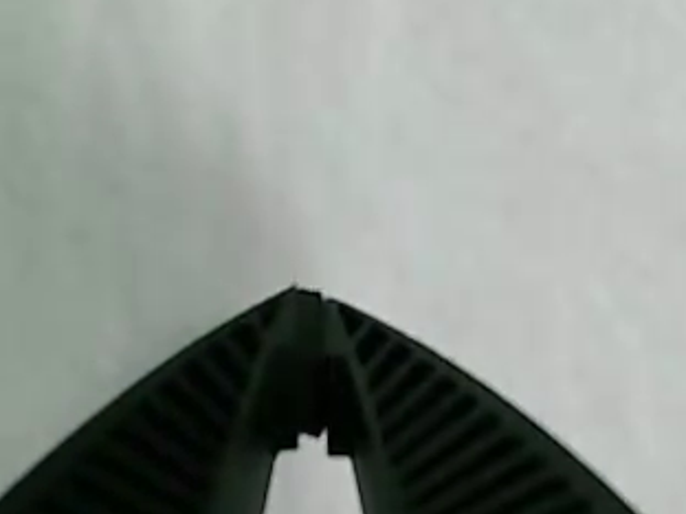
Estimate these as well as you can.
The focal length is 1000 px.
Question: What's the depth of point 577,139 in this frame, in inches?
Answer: 5.6 in.

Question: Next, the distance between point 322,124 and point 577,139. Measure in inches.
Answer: 1.4 in.

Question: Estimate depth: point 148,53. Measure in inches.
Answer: 5.6 in.

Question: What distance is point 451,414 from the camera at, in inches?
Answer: 4.2 in.

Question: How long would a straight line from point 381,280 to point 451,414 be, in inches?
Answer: 1.6 in.

